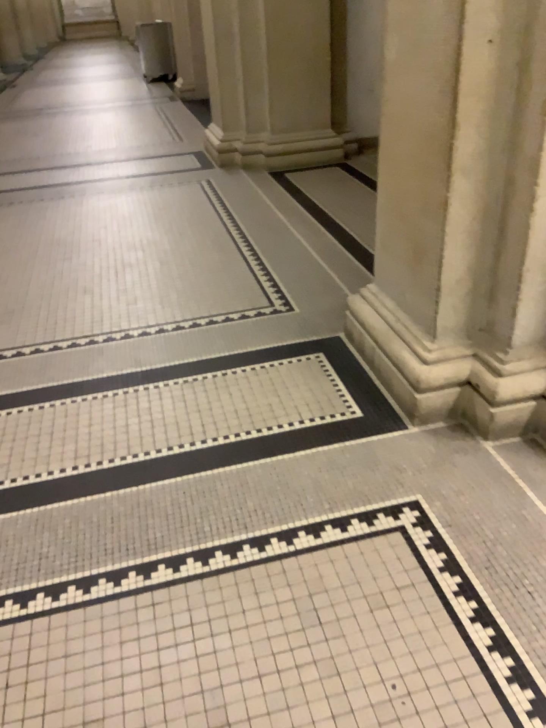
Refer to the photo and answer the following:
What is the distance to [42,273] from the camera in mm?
3580

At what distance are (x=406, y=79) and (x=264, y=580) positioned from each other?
157 centimetres

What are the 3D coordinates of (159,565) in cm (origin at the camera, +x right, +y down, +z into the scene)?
(-31, 57, 167)

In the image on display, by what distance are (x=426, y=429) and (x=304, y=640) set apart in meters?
0.92

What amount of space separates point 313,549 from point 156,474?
597 mm

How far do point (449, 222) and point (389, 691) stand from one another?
1293 mm

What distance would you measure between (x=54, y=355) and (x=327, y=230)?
1.95m

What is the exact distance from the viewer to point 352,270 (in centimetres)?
336

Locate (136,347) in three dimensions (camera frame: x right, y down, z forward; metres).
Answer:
(-0.61, -0.04, 2.76)

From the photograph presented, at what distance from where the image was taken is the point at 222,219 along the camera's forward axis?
13.9 feet

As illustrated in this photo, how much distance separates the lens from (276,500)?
6.12 feet

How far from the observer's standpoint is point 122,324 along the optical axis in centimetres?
296

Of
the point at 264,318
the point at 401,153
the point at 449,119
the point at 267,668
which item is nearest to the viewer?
the point at 267,668

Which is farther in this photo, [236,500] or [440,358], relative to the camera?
[440,358]

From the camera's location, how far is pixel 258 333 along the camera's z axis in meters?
2.80

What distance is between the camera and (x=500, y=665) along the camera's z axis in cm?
137

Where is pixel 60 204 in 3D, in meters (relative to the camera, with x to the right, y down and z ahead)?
(-1.66, -1.18, 4.77)

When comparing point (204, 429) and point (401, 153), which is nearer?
point (401, 153)

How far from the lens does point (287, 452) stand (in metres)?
2.05

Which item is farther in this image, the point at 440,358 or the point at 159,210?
the point at 159,210

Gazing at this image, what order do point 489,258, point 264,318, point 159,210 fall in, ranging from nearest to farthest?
point 489,258, point 264,318, point 159,210

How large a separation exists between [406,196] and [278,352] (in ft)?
2.86

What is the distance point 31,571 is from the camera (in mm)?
1682
